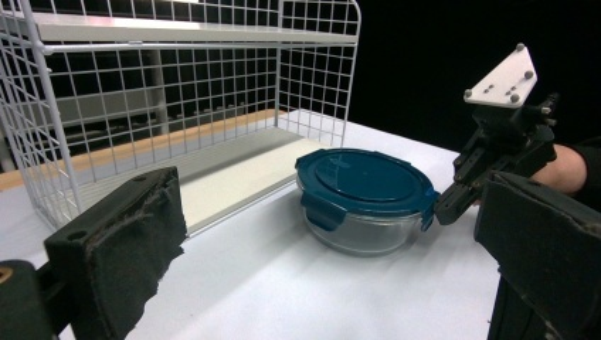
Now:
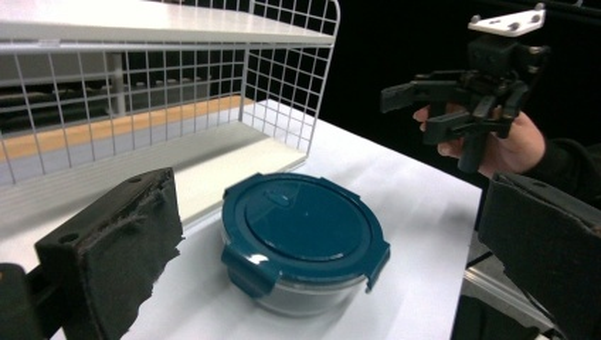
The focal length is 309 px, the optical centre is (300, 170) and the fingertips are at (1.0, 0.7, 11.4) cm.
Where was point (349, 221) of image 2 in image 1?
[401, 177]
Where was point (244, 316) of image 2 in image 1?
[320, 254]
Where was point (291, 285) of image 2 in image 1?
[358, 217]
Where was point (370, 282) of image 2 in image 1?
[424, 221]
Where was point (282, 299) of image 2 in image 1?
[351, 232]
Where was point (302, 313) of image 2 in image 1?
[369, 252]
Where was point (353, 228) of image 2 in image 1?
[406, 182]
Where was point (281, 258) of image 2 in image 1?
[348, 199]
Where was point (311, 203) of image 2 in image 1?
[367, 166]
